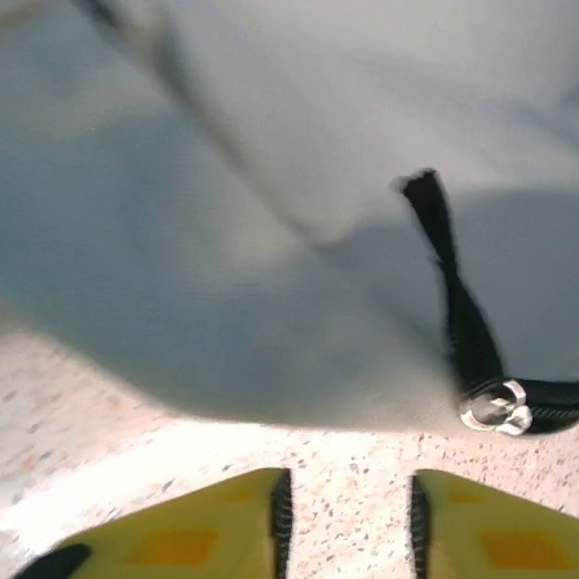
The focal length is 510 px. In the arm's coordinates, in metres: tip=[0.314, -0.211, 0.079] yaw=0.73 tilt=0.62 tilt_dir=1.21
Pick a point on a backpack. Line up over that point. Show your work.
Backpack: at (318, 194)
Spot straight below the gripper: (230, 386)
Offset right in the image ≈ 0.028 m
Offset up in the image ≈ 0.055 m
Image right, in the arm's axes = (cos(yaw), sin(yaw)) = (cos(0.73), sin(0.73)) = (0.745, 0.667)
Image up, in the arm's axes = (-sin(yaw), cos(yaw)) = (-0.667, 0.745)
Move = offset right × image right + offset up × image up = 0.028 × (0.745, 0.667) + 0.055 × (-0.667, 0.745) = (-0.016, 0.060) m
Target = tip + move = (0.314, -0.211) + (-0.016, 0.060) = (0.298, -0.151) m
Length of the move = √((-0.016)² + 0.060²) = 0.062 m
Lined up before the move (within 0.02 m)? 0.062 ≥ 0.02, so no
